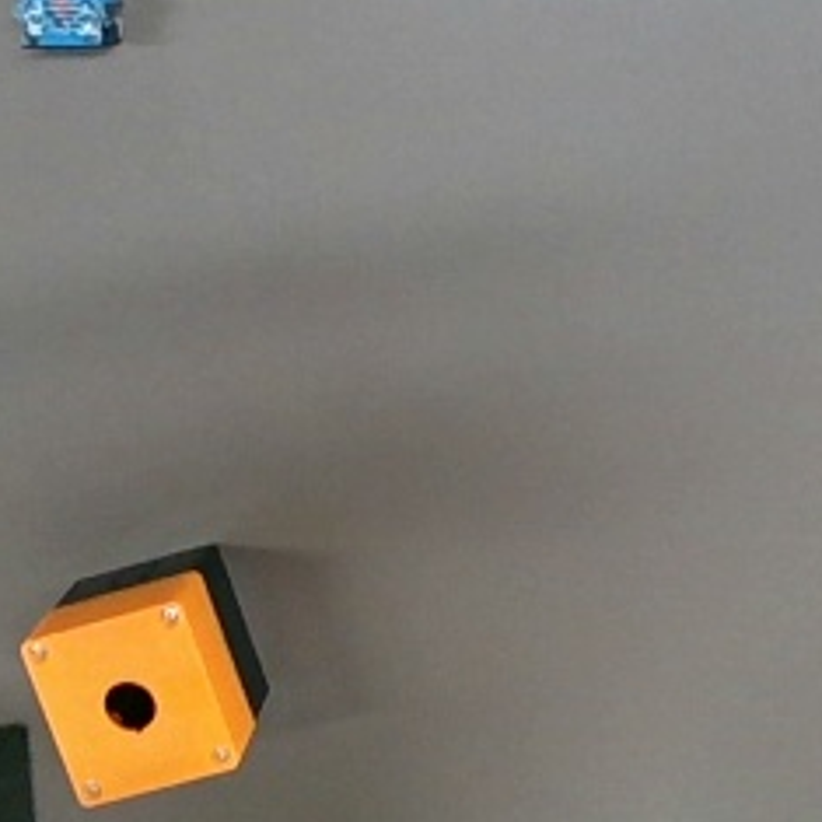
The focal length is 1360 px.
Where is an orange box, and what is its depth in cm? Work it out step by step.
Position in the image: (145, 669)
Opposite edges: (45, 713), (254, 643)
Span in pixels = sqrt((254 - 45)**2 + (713 - 643)**2) = 220 px
Physical span ~ 9.2 cm
Depth = focal length * physical span / span in pixels = 1360 * 9.2 / 220 = 56.9 cm
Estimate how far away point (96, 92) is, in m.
0.581
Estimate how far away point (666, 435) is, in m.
0.599
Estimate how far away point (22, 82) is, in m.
0.581
